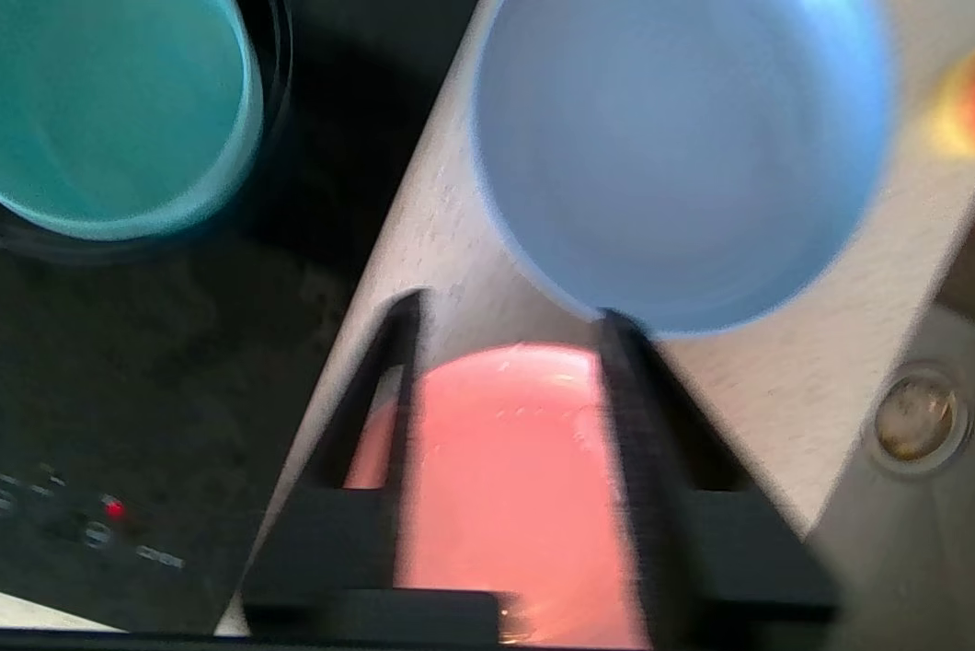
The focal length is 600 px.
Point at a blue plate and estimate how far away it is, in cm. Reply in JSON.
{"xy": [682, 156], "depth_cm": 29.3}
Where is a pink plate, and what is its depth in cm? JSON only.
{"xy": [508, 478], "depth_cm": 30.9}
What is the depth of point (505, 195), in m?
0.28
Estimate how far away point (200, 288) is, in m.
0.27
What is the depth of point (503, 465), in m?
0.31
